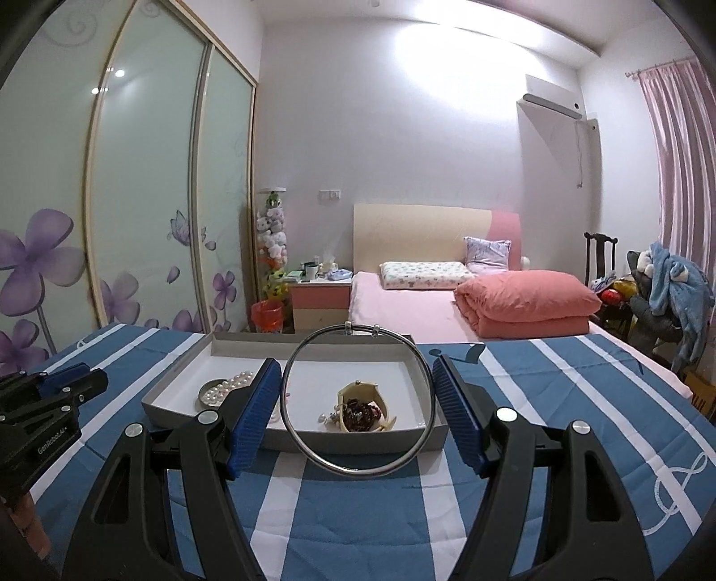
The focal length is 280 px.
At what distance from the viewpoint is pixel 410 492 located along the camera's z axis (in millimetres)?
181

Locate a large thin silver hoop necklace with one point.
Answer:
(358, 398)

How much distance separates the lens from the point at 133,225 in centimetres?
89.2

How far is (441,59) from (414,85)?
0.448 m

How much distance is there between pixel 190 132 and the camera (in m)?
1.203

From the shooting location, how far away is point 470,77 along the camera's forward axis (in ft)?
6.016

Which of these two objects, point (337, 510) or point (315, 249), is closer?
point (337, 510)

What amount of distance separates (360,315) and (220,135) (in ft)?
5.074

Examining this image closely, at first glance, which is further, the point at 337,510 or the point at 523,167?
the point at 523,167

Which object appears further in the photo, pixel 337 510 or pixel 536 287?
pixel 536 287

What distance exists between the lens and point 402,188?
213.6 cm

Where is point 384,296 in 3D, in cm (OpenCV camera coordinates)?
(16.1, 4.1, 168.3)

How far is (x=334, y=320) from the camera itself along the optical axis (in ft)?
6.719

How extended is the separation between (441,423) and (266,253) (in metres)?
2.078

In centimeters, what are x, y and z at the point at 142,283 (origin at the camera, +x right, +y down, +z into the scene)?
(-98.8, -3.1, 98.7)

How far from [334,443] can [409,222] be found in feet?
6.838

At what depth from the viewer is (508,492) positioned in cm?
4.3

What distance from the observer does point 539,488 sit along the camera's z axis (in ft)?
0.506
